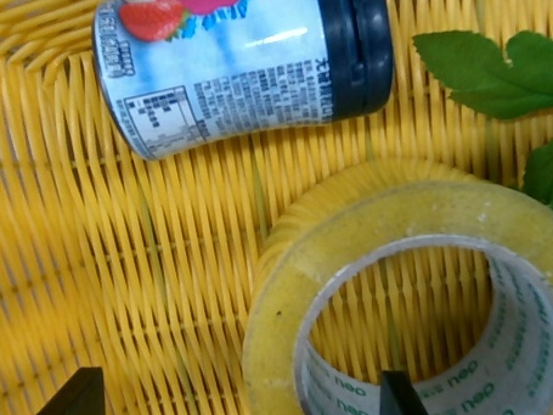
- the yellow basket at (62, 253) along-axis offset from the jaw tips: 2.3 centimeters
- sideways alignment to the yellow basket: 7.2 centimeters to the left
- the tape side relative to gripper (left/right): Right
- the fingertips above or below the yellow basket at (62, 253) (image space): Below
